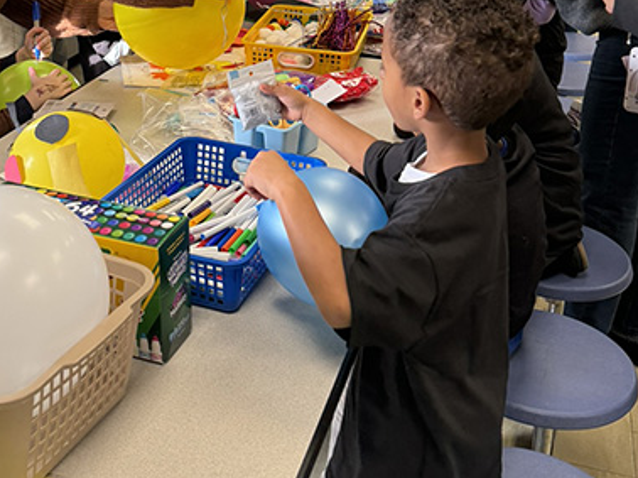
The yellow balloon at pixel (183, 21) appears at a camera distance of 2.09 m.
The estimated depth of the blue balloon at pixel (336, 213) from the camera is 1.42 m.
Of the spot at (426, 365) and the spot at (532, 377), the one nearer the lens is the spot at (426, 365).
